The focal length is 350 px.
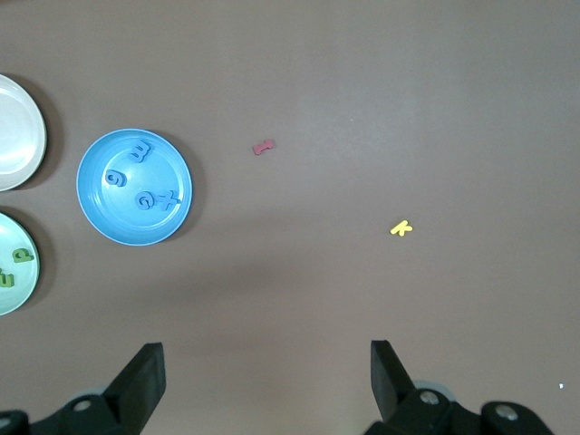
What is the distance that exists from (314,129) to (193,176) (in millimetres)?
222

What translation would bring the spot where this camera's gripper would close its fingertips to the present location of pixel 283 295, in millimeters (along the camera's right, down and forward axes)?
(-5, 79, 469)

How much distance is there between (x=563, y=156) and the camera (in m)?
0.588

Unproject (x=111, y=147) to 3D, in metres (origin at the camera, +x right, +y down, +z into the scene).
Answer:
(-0.307, -0.122, 0.594)

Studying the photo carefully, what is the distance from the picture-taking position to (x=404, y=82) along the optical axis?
578mm

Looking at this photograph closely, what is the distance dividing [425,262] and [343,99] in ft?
1.037

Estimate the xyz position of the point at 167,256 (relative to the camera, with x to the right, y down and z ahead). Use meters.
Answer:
(-0.224, 0.066, 0.628)

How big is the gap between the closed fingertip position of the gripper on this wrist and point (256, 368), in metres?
0.539

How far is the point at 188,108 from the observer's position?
592 millimetres

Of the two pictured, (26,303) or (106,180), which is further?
(26,303)

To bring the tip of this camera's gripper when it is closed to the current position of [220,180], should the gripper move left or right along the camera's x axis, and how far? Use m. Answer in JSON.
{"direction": "left", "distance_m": 0.112}

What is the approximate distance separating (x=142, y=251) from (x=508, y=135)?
2.182 ft

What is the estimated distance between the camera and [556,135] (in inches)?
22.97

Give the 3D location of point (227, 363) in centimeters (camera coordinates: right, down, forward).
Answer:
(-12.0, 27.1, 65.3)

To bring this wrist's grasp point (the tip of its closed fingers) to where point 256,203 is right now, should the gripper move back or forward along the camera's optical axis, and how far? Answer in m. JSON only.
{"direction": "forward", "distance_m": 0.447}

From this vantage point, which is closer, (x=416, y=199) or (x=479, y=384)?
(x=416, y=199)

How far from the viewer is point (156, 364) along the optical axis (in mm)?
140

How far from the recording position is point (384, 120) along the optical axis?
587 mm

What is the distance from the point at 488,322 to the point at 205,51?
68.5cm

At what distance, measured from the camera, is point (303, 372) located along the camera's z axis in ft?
2.138

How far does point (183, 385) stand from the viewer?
0.661 metres

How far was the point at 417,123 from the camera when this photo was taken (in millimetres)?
587

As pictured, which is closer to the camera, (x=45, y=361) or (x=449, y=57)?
(x=449, y=57)

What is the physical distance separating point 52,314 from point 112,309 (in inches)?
4.62

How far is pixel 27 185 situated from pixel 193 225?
0.303 m
